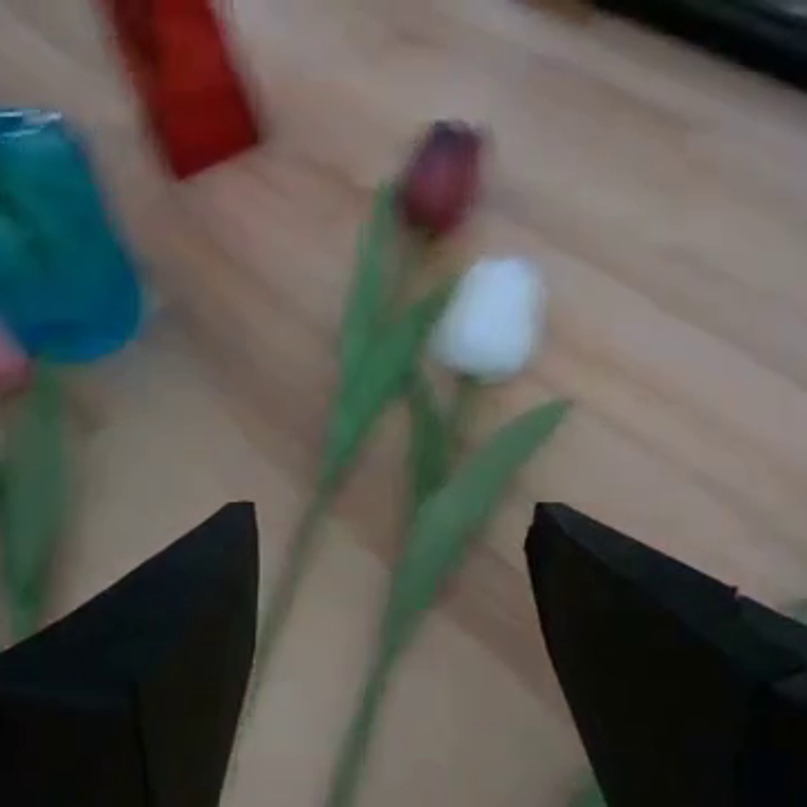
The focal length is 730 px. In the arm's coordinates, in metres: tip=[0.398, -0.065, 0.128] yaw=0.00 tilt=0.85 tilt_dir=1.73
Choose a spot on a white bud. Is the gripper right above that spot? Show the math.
White bud: pixel (489, 314)
Spot straight below the gripper: (445, 660)
Offset right in the image ~ 0.023 m
Offset up in the image ~ 0.111 m
Image right, in the arm's axes = (cos(yaw), sin(yaw)) = (cos(0.00), sin(0.00)) = (1.000, 0.000)
Image up, in the arm's axes = (-sin(yaw), cos(yaw)) = (0.000, 1.000)
Move = offset right * image right + offset up * image up = 0.023 * (1.000, 0.000) + 0.111 * (0.000, 1.000) = (0.023, 0.111) m
New position = tip + move = (0.398, -0.065) + (0.023, 0.111) = (0.421, 0.046) m
Length of the move = sqrt(0.023**2 + 0.111**2) = 0.113 m
Lined up (within 0.02 m)? 0.113 >= 0.02, so no
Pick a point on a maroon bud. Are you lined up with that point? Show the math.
Maroon bud: pixel (438, 167)
Spot straight below the gripper: (445, 660)
Offset right in the image ~ 0.010 m
Offset up in the image ~ 0.178 m
Image right, in the arm's axes = (cos(yaw), sin(yaw)) = (cos(0.00), sin(0.00)) = (1.000, 0.000)
Image up, in the arm's axes = (-sin(yaw), cos(yaw)) = (0.000, 1.000)
Move = offset right * image right + offset up * image up = 0.010 * (1.000, 0.000) + 0.178 * (0.000, 1.000) = (0.010, 0.178) m
New position = tip + move = (0.398, -0.065) + (0.010, 0.178) = (0.408, 0.113) m
Length of the move = sqrt(0.010**2 + 0.178**2) = 0.178 m
Lined up (within 0.02 m)? 0.178 >= 0.02, so no
